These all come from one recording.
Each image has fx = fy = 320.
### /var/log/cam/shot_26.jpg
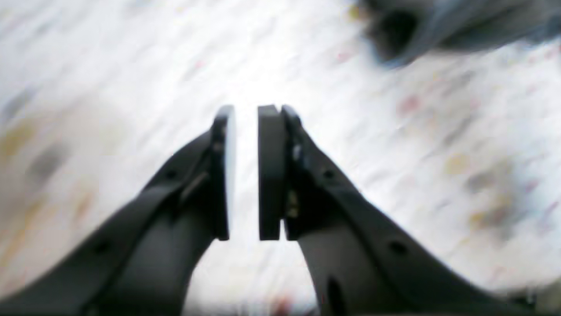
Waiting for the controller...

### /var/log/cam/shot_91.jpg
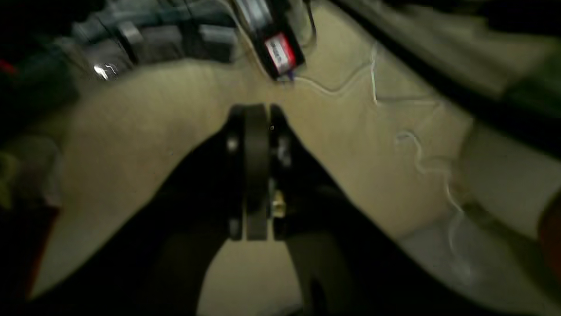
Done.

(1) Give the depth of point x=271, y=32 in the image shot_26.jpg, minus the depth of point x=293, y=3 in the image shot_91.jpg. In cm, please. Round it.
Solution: -52
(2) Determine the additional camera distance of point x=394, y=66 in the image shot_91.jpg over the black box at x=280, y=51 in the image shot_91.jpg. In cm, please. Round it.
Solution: 27
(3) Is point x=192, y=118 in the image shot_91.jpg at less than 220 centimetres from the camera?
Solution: Yes
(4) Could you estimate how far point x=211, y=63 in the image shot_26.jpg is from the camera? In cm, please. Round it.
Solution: 21
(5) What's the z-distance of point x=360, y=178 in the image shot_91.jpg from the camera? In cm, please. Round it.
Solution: 125
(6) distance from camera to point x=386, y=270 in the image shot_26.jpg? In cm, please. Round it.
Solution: 6
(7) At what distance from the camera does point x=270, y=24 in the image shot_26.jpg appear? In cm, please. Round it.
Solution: 23
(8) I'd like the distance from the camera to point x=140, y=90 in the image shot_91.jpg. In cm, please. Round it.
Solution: 79
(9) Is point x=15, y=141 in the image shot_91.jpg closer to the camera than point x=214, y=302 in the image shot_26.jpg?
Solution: No
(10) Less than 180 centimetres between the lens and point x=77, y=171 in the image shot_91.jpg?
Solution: Yes
